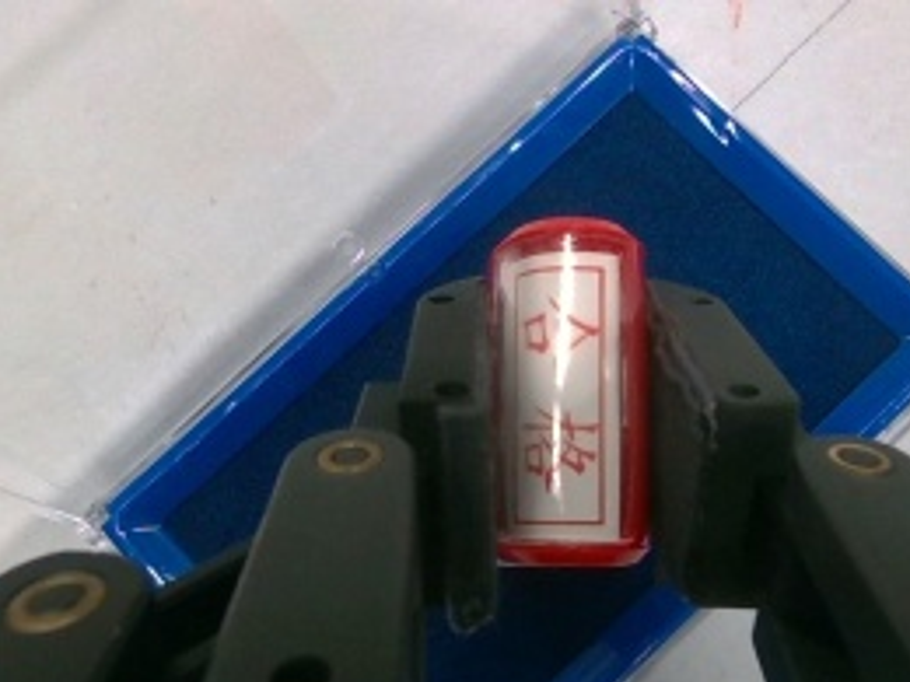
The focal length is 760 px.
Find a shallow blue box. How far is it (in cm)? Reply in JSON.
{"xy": [631, 152], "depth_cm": 13.7}
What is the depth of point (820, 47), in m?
0.153
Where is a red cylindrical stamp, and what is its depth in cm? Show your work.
Position in the image: (568, 344)
Opposite edges: (568, 218), (568, 564)
Span in pixels = 564 - 218 = 346 px
True span ~ 4.7 cm
Depth = focal length * true span / span in pixels = 760 * 4.7 / 346 = 10.3 cm
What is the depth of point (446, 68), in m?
0.157
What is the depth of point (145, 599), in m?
0.064
